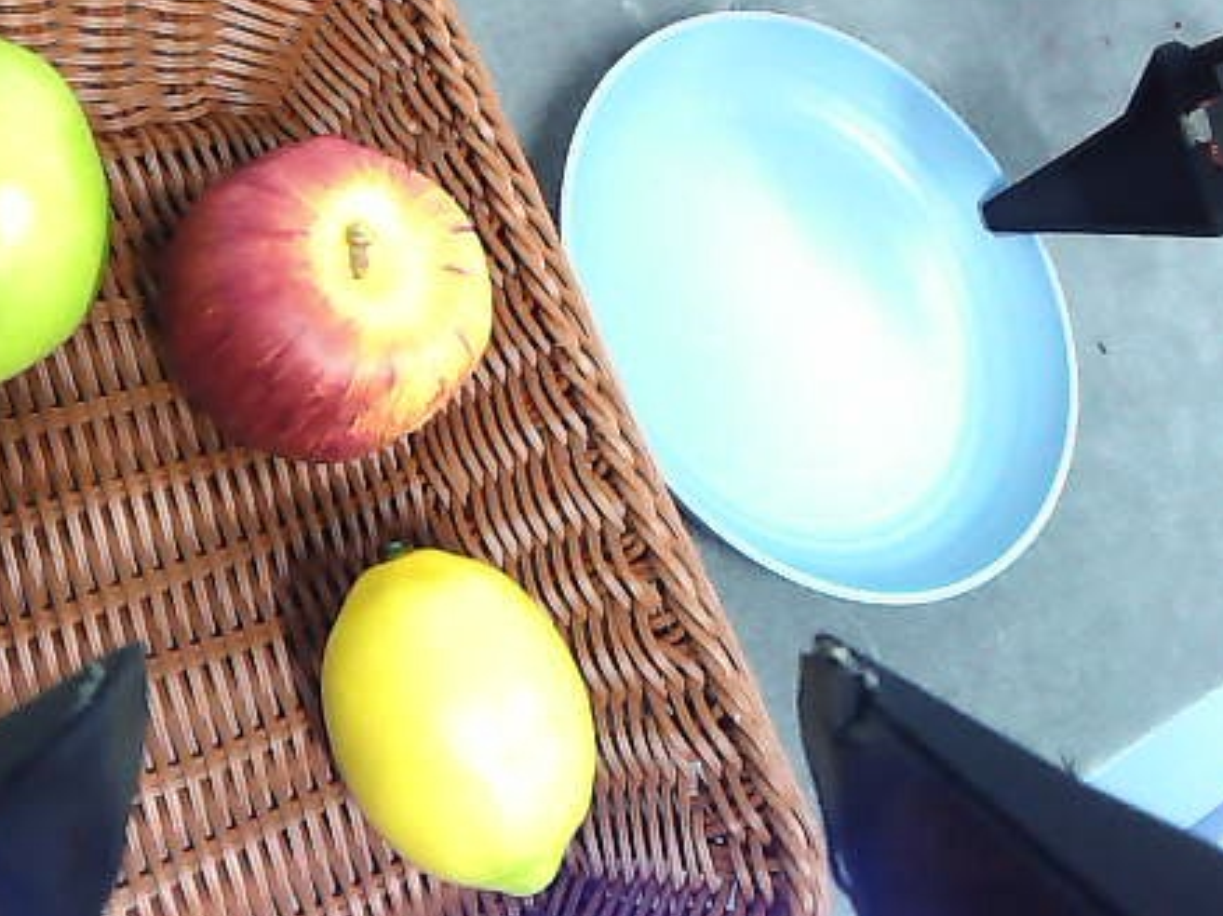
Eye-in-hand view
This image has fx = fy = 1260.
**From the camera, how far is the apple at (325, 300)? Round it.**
Approx. 10 inches.

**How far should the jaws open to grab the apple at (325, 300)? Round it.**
Approx. 3 inches.

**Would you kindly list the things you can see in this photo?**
I can see a wicker basket holding a red and yellow apple, a lemon and a partly visible green fruit, along with a light blue dish, dark pointed gripper parts and a pale blue object at the edge, all on or above a grey surface.

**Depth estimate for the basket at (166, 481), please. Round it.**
Approx. 12 inches.

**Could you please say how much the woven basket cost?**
The photo can't tell me that.

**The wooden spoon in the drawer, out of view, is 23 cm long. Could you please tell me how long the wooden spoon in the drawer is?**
The wooden spoon in the drawer is 23 cm long.

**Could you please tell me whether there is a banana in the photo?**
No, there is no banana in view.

